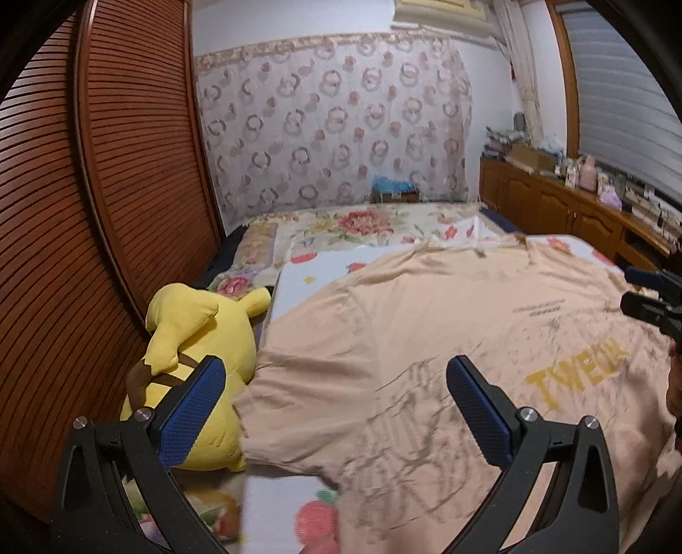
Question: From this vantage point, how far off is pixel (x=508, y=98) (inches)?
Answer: 59.2

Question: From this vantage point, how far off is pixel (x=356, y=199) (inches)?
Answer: 80.4

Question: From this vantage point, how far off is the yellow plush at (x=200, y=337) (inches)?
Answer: 16.4

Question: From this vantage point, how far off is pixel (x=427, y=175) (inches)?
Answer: 76.0

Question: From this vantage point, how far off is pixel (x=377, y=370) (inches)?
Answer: 8.5

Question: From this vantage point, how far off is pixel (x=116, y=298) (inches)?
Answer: 20.1

